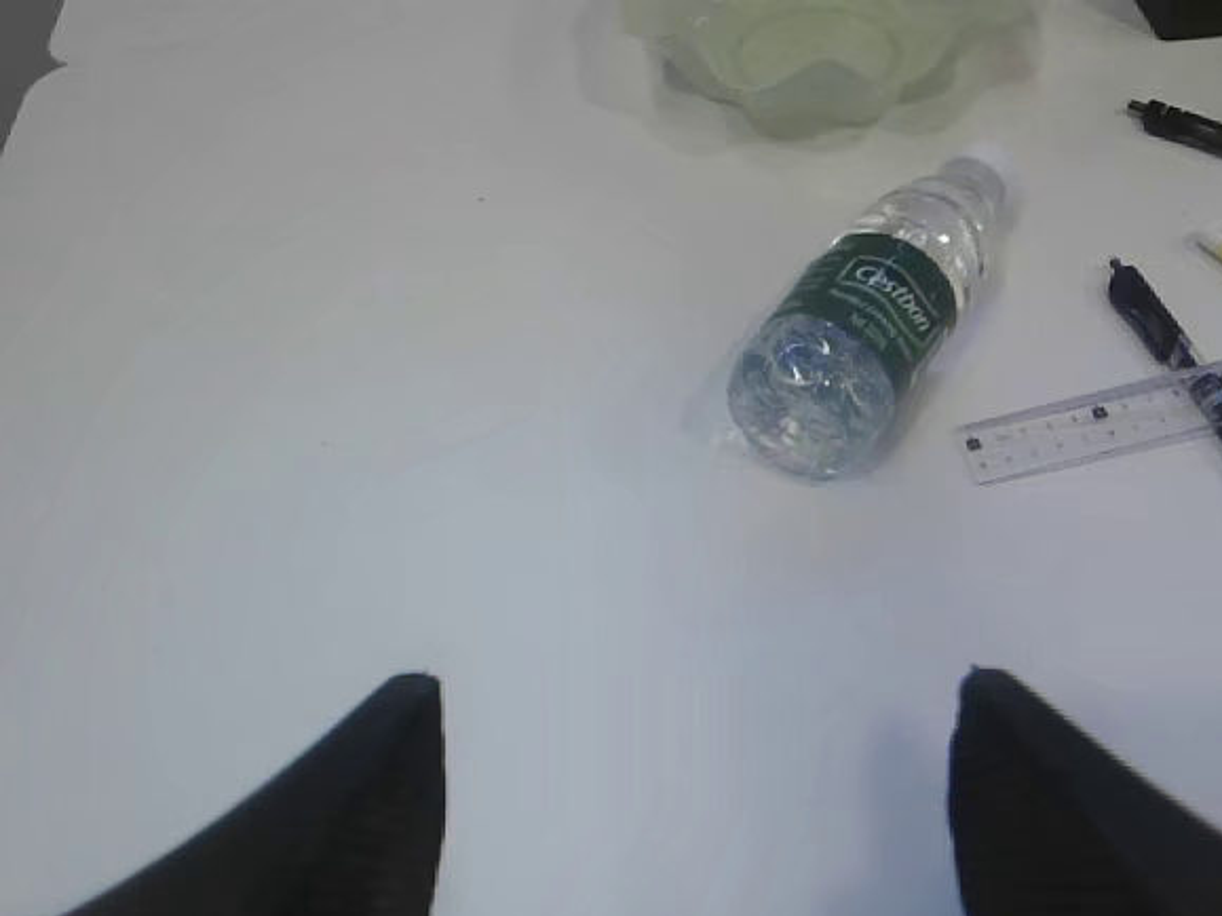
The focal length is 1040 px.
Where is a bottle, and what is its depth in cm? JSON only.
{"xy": [824, 378], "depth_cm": 37.7}
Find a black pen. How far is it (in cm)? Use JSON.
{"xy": [1132, 296], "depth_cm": 44.6}
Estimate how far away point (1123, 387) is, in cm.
42.4
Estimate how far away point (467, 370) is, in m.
0.46
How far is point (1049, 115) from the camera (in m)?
0.54
